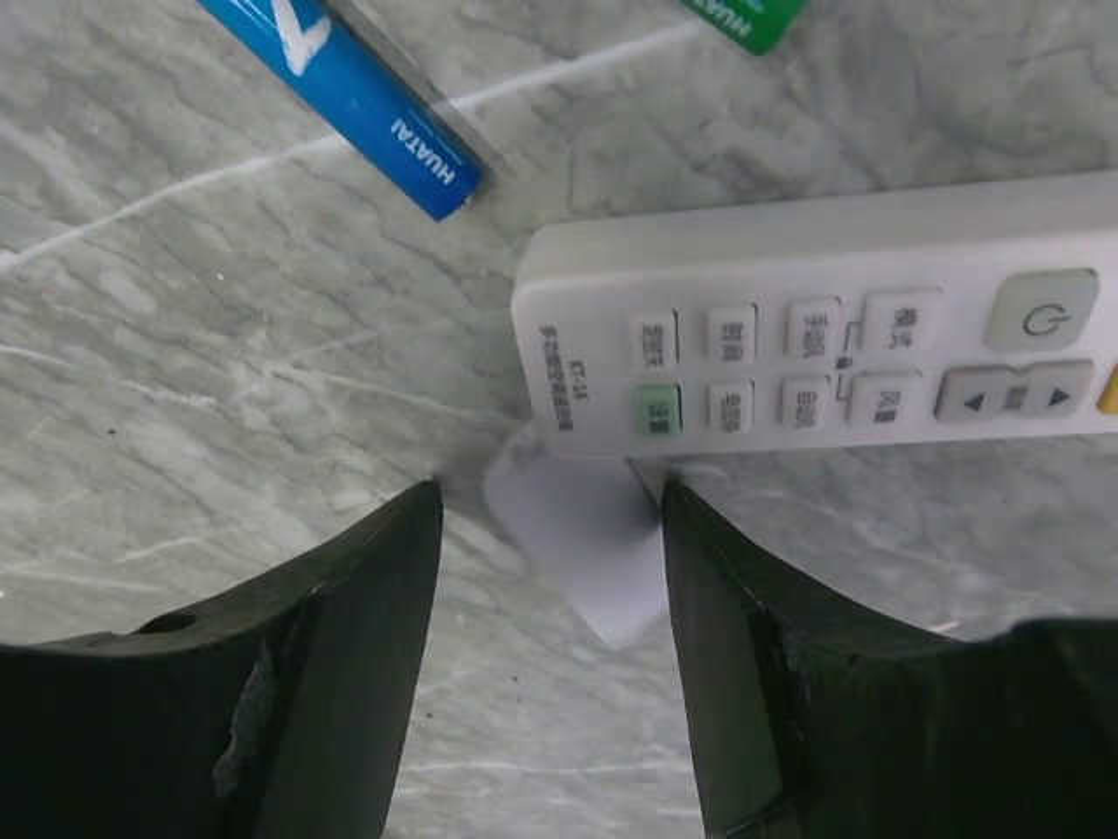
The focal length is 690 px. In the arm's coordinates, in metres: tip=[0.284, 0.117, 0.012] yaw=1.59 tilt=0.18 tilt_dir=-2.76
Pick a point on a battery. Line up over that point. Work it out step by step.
Battery: at (297, 35)
Where the gripper would land: (547, 500)
Error right in the picture: about -0.027 m
Error up in the picture: about 0.093 m
Picture right, in the arm's axes = (cos(yaw), sin(yaw)) = (cos(1.59), sin(1.59)) = (-0.019, 1.000)
Picture up, in the arm's axes = (-sin(yaw), cos(yaw)) = (-1.000, -0.019)
Move = error right * picture right + error up * picture up = -0.027 * (-0.019, 1.000) + 0.093 * (-1.000, -0.019) = (-0.092, -0.029) m
New position = tip + move = (0.284, 0.117) + (-0.092, -0.029) = (0.192, 0.088) m
Distance to move = sqrt((-0.092)^2 + (-0.029)^2) = 0.096 m
Lined up before moving (within 0.02 m)? 0.096 >= 0.02, so no
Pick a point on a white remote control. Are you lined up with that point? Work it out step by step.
White remote control: at (949, 313)
Where the gripper would land: (547, 500)
Error right in the picture: about 0.058 m
Error up in the picture: about 0.061 m
Picture right, in the arm's axes = (cos(yaw), sin(yaw)) = (cos(1.59), sin(1.59)) = (-0.019, 1.000)
Picture up, in the arm's axes = (-sin(yaw), cos(yaw)) = (-1.000, -0.019)
Move = error right * picture right + error up * picture up = 0.058 * (-0.019, 1.000) + 0.061 * (-1.000, -0.019) = (-0.062, 0.057) m
New position = tip + move = (0.284, 0.117) + (-0.062, 0.057) = (0.222, 0.174) m
Distance to move = sqrt((-0.062)^2 + 0.057^2) = 0.084 m
Lined up (within 0.02 m)? 0.084 >= 0.02, so no
